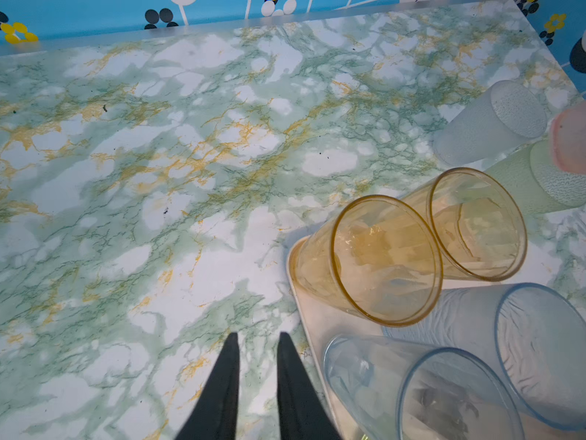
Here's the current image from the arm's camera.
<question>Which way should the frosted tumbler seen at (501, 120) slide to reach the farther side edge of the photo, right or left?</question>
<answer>left</answer>
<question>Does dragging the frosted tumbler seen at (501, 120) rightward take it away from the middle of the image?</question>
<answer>yes</answer>
